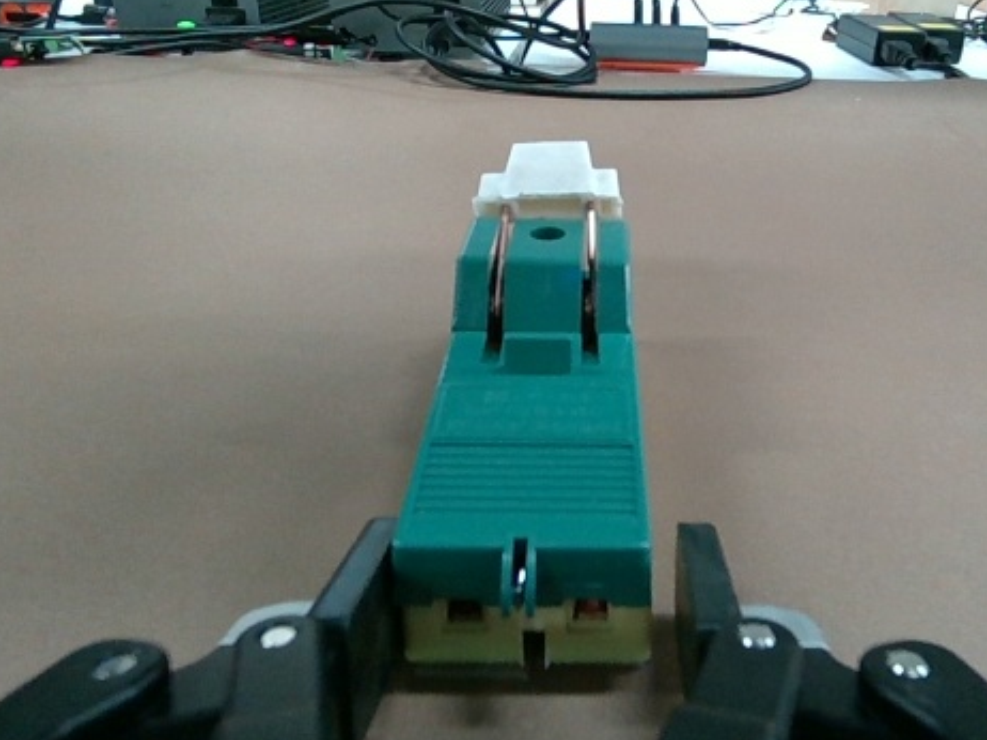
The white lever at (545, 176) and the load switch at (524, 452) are 92 mm apart.
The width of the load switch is 42 mm.
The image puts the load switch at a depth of 156 mm.
